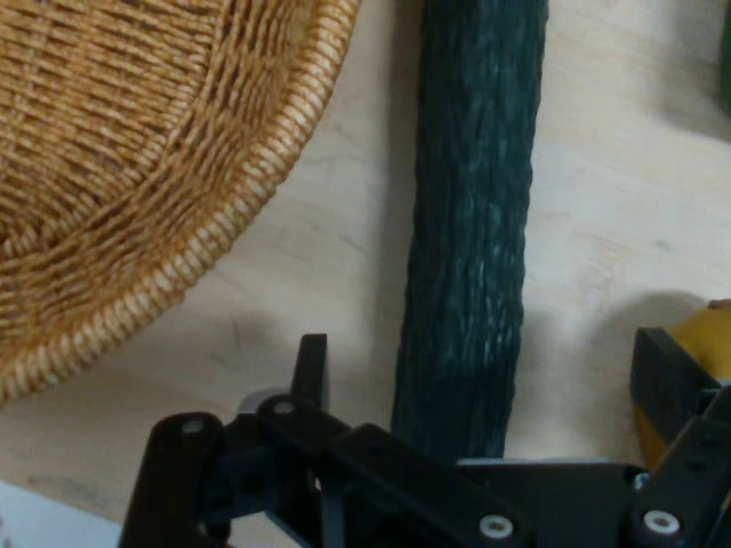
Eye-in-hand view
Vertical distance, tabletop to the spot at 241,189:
7.8 cm
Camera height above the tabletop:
23.1 cm
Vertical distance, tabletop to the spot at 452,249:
3.3 cm
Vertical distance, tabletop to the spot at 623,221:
0.0 cm
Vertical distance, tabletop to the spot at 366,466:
12.0 cm
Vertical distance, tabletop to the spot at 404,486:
12.6 cm
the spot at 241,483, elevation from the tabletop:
9.6 cm
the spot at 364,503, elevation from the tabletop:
11.9 cm
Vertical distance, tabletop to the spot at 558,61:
0.0 cm
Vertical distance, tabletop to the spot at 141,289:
7.8 cm
